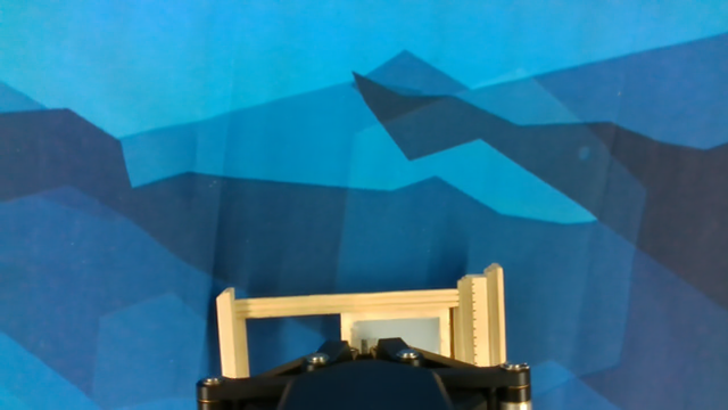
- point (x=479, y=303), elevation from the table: 2 centimeters
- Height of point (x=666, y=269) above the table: 0 centimeters
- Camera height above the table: 27 centimeters
